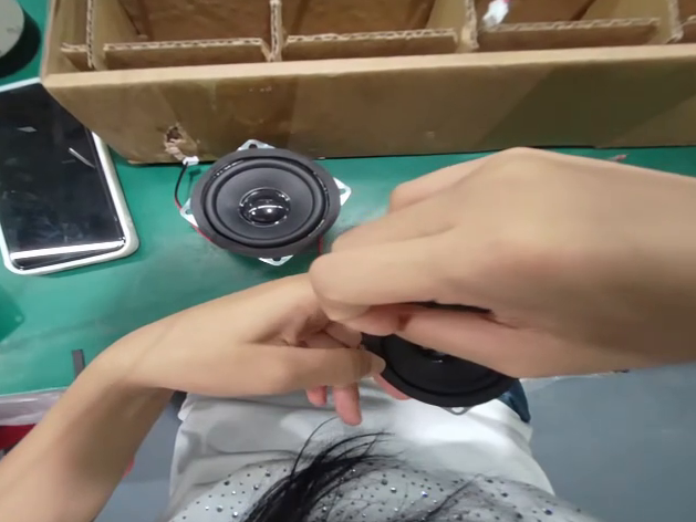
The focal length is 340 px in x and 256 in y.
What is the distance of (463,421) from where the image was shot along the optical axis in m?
0.287

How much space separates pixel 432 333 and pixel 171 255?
0.153 m

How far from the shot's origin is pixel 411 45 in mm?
149

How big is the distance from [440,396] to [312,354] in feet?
0.229

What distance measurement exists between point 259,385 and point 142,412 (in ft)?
0.251

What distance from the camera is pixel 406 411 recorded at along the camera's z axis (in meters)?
0.273

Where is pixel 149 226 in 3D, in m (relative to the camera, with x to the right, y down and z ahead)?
(-0.116, -0.027, 0.188)

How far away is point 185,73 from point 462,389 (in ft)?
0.668

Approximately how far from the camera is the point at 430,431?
0.264 meters

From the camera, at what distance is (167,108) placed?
14.5cm

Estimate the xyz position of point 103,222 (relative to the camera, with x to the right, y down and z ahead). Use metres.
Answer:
(-0.135, -0.029, 0.174)

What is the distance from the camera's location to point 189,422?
28.2cm

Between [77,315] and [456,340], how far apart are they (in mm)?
198

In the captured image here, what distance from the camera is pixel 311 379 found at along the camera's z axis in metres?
0.120

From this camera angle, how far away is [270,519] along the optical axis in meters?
0.158

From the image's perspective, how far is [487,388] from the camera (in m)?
0.158

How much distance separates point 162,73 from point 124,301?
0.145 metres

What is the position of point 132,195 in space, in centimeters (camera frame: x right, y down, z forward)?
(-12.7, -5.1, 19.0)
